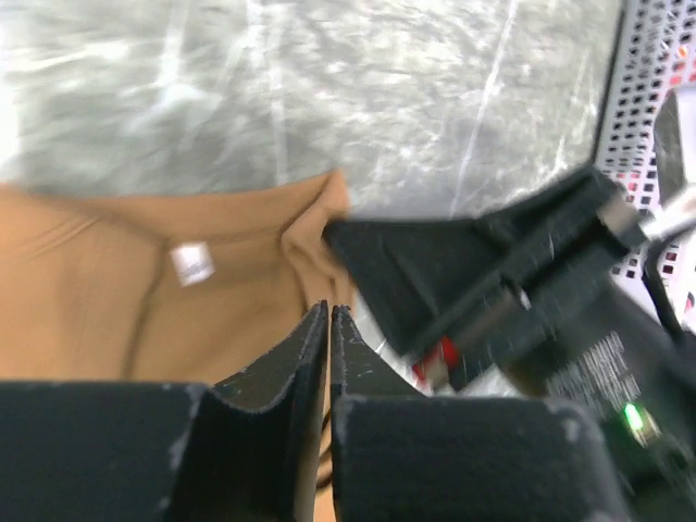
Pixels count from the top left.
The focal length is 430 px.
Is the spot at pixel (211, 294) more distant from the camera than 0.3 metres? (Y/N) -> N
